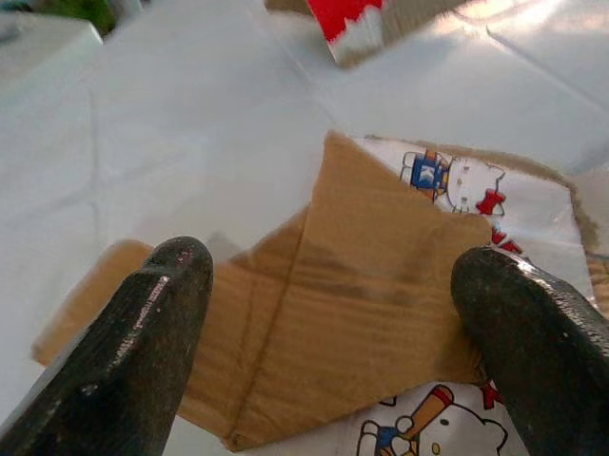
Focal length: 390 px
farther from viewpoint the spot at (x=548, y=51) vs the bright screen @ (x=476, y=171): not in frame
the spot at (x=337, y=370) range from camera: 0.095 m
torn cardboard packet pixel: (x=334, y=285)
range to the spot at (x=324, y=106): 0.195 m
